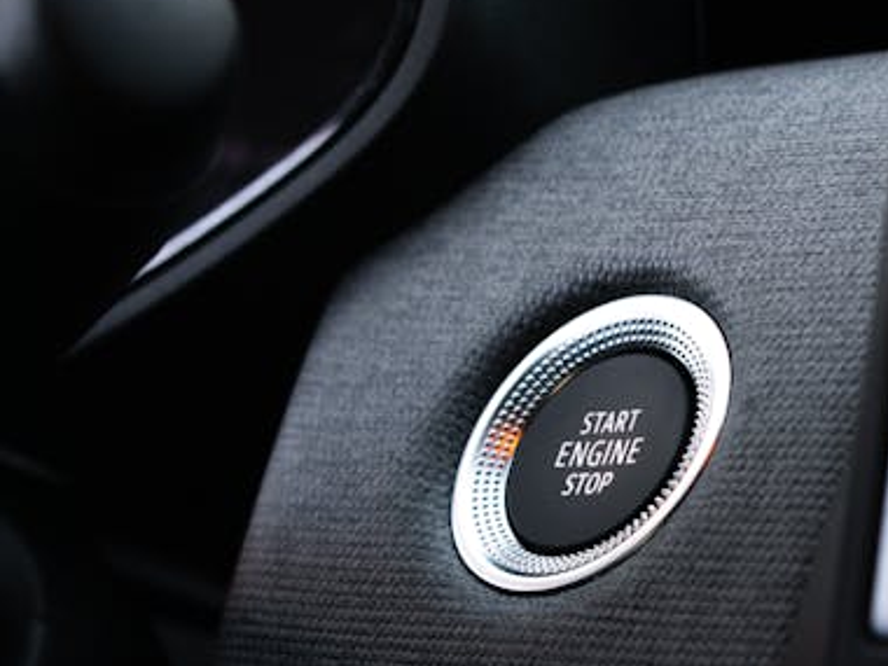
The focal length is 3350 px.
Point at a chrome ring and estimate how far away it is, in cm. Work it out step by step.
Pixel: (536, 389)
Edge pixels: (470, 569), (697, 307)
Span in pixels = √((697 − 470)² + (569 − 307)²) = 347 px
Actual span ≈ 4.1 cm
Distance = focal length × actual span ÷ span in pixels = 3350 × 4.1 ÷ 347 = 39.6 cm
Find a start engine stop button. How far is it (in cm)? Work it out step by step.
Pixel: (592, 442)
Edge pixels: (475, 573), (704, 311)
Span in pixels = √((704 − 475)² + (573 − 311)²) = 348 px
Actual span ≈ 4.1 cm
Distance = focal length × actual span ÷ span in pixels = 3350 × 4.1 ÷ 348 = 39.5 cm
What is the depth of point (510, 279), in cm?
41.5
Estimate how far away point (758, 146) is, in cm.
40.5
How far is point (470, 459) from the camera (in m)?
0.40
